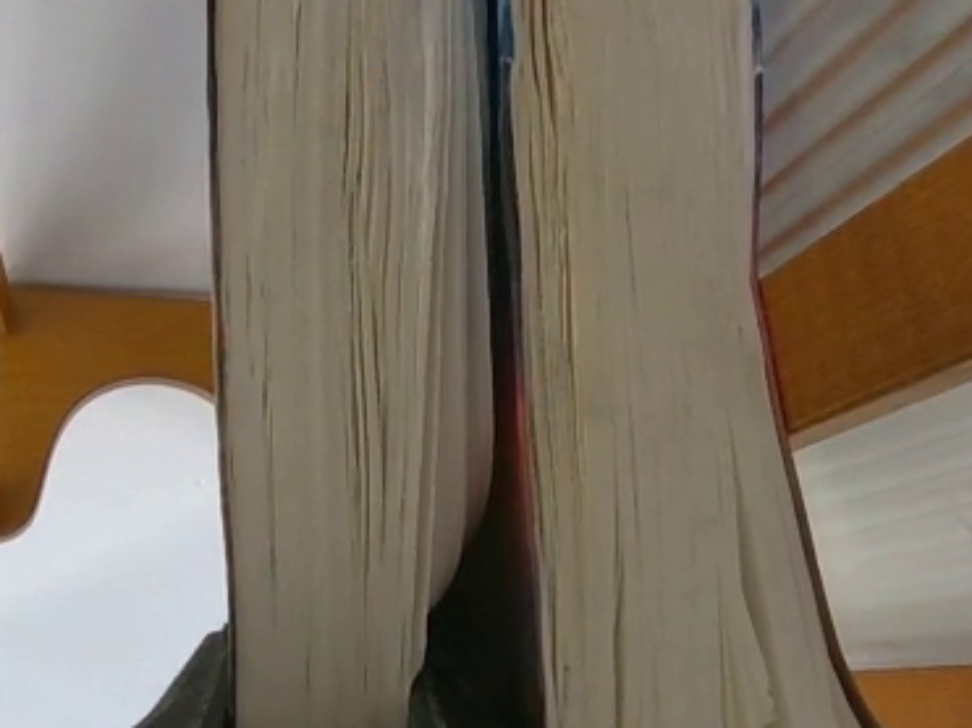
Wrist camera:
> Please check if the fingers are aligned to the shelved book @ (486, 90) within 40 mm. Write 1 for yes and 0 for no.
0
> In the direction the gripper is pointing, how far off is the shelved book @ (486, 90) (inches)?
~1.7 in
